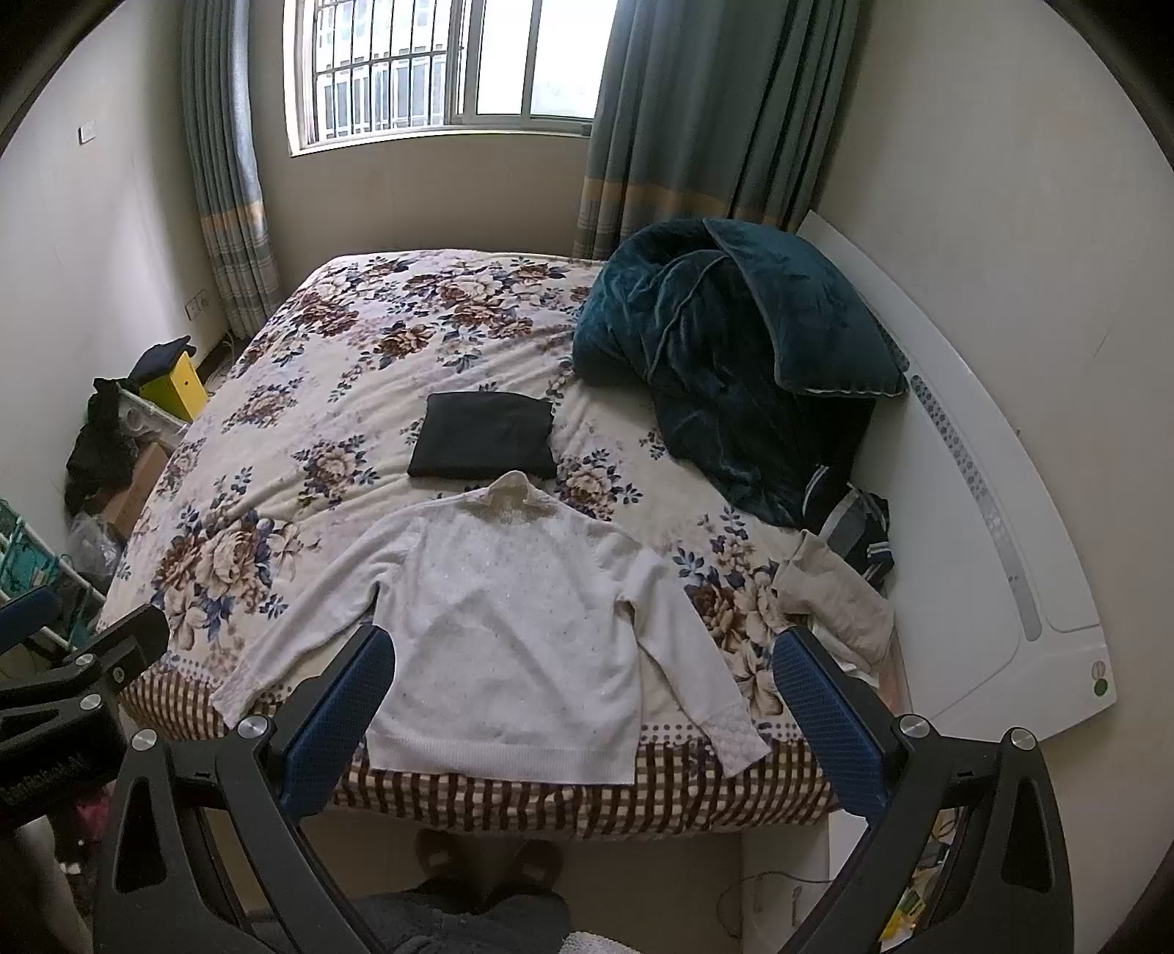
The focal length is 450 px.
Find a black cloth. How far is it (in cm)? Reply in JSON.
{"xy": [475, 435], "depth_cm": 150.5}
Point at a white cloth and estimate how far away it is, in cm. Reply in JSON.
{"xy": [515, 607], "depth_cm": 119.1}
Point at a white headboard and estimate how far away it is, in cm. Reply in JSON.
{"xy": [939, 452], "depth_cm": 121.2}
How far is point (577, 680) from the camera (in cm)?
109.1
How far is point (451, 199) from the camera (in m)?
2.274
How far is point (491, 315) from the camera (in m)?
1.976
